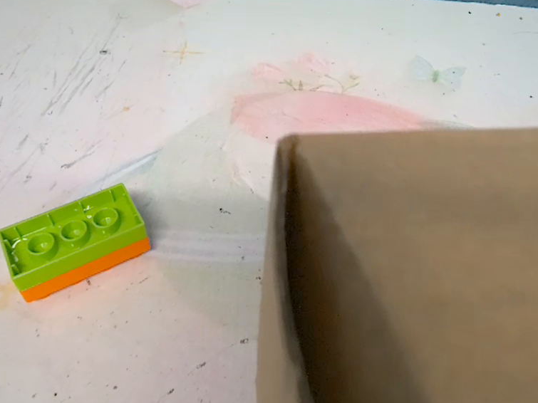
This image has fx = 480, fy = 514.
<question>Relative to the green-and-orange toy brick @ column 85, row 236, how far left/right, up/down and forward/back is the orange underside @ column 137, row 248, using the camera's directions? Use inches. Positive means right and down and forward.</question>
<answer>0.9, 0.2, 0.5</answer>
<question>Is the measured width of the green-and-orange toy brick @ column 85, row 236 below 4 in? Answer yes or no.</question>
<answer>yes</answer>
